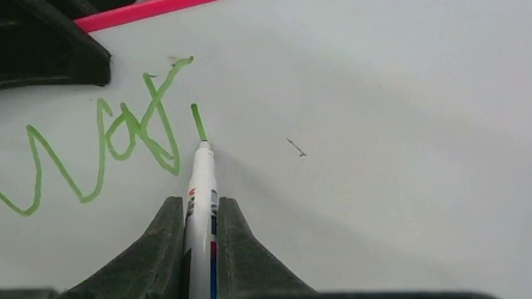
The approach depth from the fingertips to the whiteboard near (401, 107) is about five centimetres.
Relative to the end effector, the whiteboard falls on the right.
